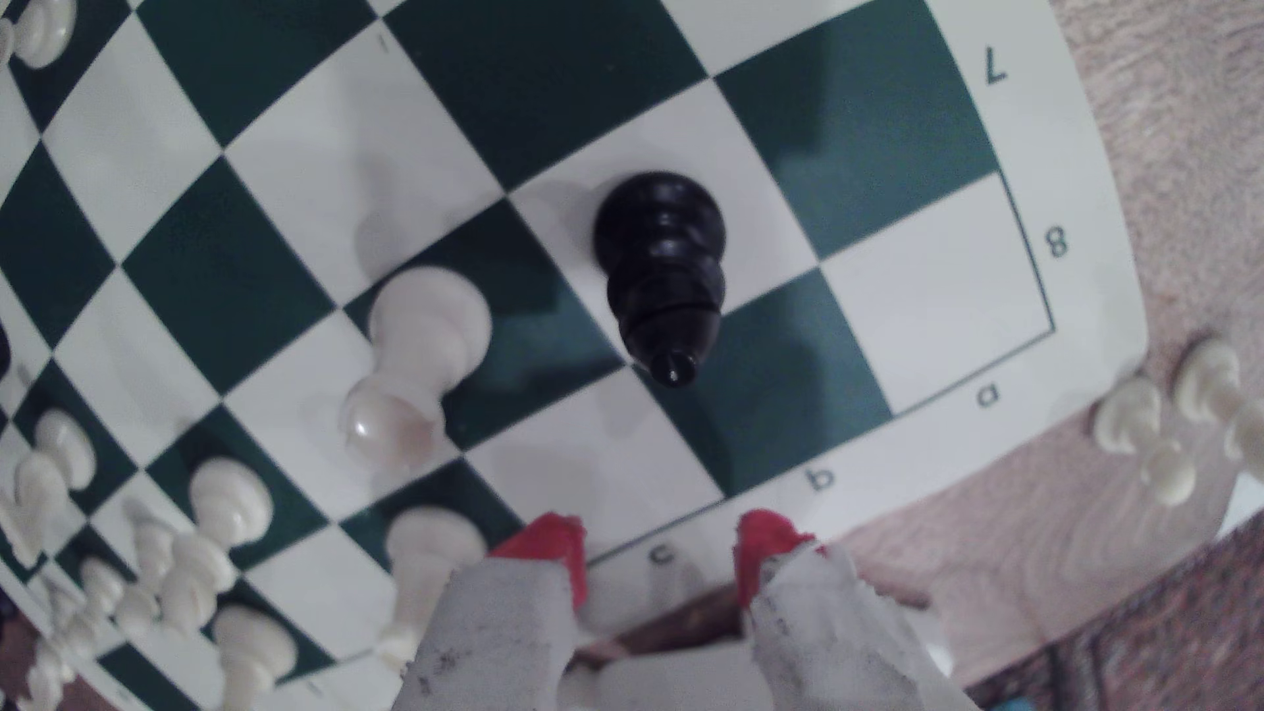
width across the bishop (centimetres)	1.7
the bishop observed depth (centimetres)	10.8
